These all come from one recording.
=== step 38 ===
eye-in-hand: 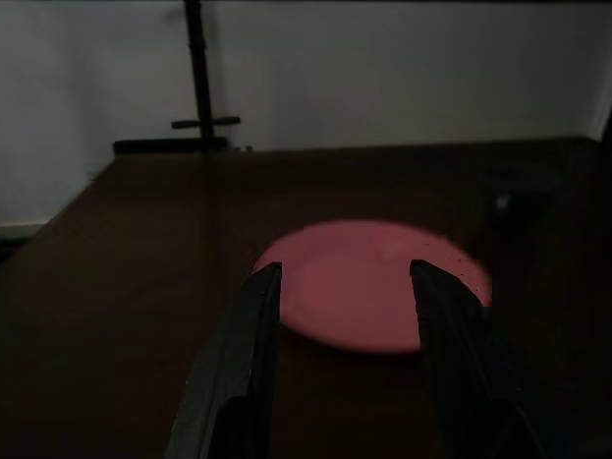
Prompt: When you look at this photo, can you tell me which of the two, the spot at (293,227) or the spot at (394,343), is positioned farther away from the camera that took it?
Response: That would be the spot at (293,227).

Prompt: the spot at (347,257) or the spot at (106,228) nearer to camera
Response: The spot at (347,257), I think.

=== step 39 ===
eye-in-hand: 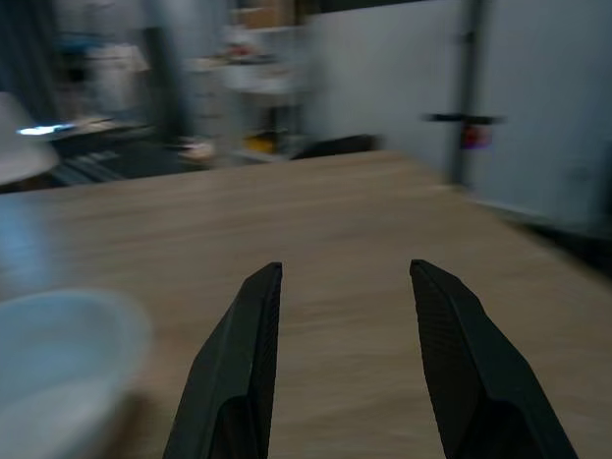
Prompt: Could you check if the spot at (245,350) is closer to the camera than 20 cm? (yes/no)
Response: yes

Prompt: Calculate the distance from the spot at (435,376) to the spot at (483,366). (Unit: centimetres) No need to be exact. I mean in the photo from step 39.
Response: Estimated: 2 cm.

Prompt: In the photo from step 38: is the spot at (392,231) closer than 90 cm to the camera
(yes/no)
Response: yes

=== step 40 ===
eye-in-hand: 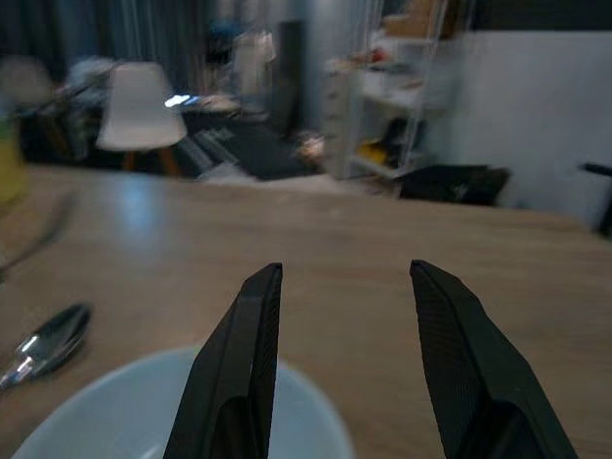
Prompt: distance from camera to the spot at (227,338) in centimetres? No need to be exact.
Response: 8 cm, roughly.

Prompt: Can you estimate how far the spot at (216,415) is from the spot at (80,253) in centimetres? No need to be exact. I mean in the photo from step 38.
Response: 40 cm or so.

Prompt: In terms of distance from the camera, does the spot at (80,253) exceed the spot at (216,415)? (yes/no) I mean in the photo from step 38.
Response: yes

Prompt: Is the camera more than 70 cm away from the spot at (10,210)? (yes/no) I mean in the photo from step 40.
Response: no

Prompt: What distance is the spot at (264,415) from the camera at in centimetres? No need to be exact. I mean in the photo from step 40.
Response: Looks like 8 cm.

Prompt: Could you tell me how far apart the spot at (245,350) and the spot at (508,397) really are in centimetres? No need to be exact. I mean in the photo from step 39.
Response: About 5 cm.

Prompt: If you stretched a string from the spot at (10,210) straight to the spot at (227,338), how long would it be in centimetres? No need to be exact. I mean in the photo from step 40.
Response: It comes to 49 cm.

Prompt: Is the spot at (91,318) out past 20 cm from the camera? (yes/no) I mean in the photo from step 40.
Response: yes

